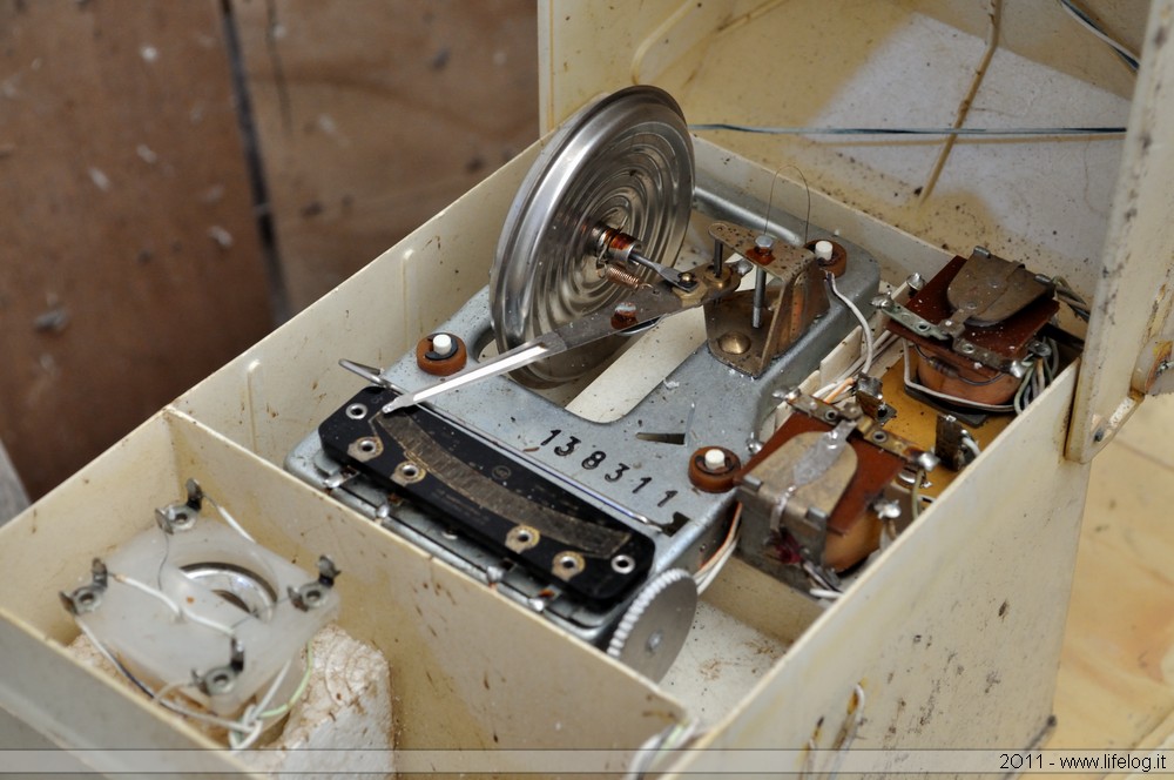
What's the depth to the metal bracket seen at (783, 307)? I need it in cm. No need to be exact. 52
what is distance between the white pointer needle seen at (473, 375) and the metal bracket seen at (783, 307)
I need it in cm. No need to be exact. 7
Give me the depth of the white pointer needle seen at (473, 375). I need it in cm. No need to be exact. 50
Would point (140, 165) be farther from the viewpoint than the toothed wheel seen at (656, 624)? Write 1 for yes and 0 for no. 1
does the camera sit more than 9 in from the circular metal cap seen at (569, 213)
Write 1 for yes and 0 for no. 1
